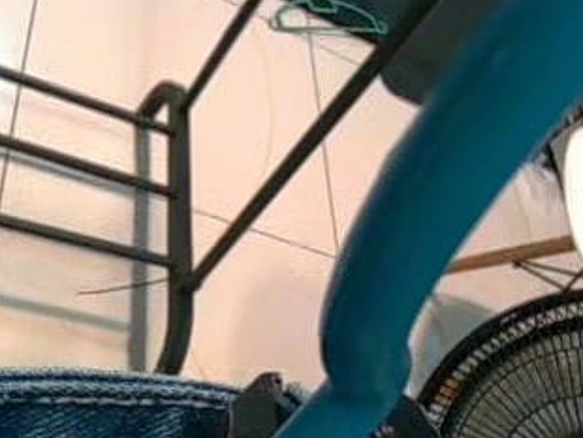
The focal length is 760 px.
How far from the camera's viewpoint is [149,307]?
942 mm

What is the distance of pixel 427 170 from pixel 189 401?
0.06 m

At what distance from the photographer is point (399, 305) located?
0.215 ft

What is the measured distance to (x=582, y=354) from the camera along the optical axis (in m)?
0.61

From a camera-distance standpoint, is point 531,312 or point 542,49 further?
point 531,312

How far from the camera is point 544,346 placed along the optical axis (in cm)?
61.3

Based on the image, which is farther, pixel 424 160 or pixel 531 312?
pixel 531 312

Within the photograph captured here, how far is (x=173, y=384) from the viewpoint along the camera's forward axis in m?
0.11

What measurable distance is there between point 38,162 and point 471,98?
3.135 feet

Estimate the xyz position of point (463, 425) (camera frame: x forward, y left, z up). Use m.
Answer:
(0.632, -0.144, -0.173)

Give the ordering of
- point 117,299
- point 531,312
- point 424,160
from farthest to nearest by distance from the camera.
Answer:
1. point 117,299
2. point 531,312
3. point 424,160

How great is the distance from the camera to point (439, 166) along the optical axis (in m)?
0.07

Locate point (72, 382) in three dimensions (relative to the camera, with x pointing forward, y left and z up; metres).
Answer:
(0.107, 0.032, -0.024)

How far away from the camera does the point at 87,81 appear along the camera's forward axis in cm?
108.6

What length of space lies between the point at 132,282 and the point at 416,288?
2.988 ft

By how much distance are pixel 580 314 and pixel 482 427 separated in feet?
0.40

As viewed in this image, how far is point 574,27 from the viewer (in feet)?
0.23

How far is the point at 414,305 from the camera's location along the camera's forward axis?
0.218 feet

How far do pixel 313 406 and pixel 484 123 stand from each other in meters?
0.03

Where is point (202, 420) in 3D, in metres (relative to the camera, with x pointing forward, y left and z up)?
(0.113, 0.014, -0.031)

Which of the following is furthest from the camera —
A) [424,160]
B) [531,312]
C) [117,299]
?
[117,299]

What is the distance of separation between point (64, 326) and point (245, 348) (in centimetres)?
24.5
